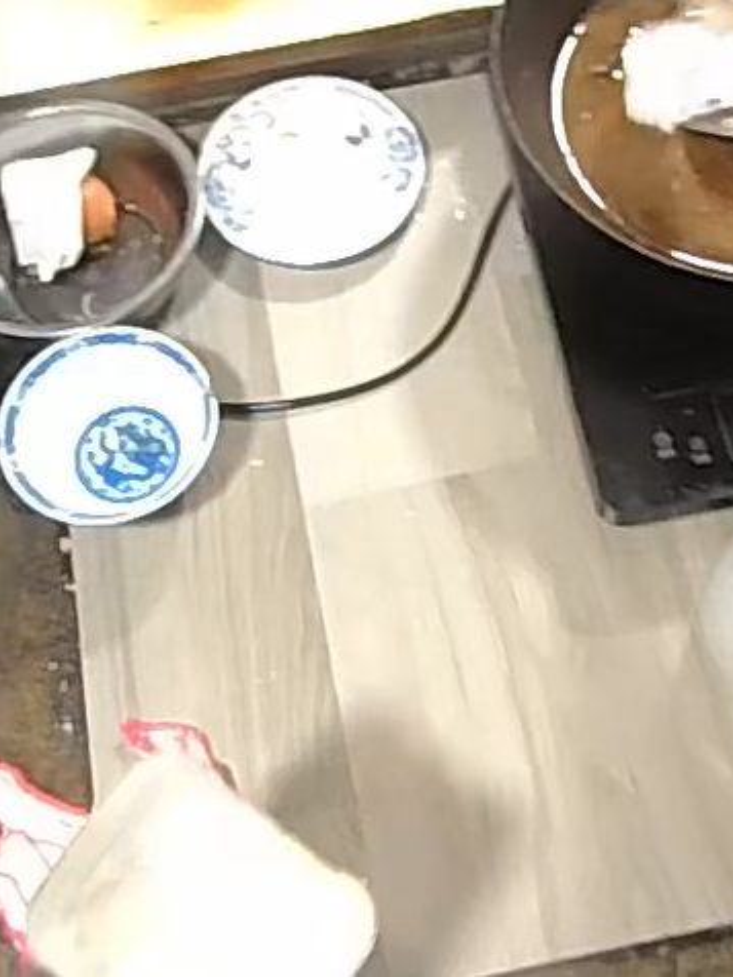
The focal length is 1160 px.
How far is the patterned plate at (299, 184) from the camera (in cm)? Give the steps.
Opposite edges: (197, 171), (428, 171)
Actual size ≈ 16.1 cm
Size in pixels = 428 - 197 = 231 px
Distance from the camera = focal length * actual size / size in pixels = 1160 * 16.1 / 231 = 80.8 cm
